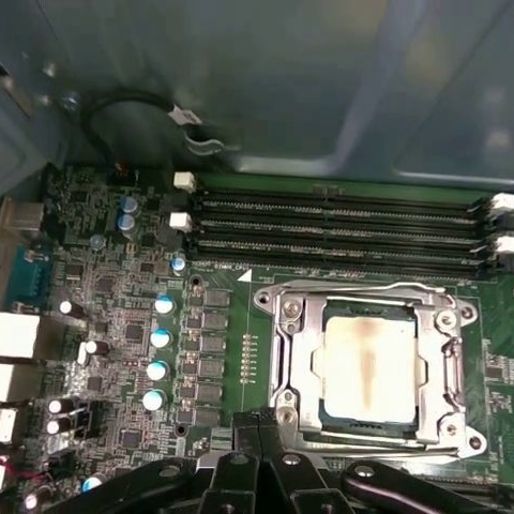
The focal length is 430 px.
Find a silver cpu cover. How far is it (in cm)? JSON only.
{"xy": [366, 368], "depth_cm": 18.1}
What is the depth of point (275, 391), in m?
0.18
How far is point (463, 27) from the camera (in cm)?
12.1
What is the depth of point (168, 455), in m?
0.18
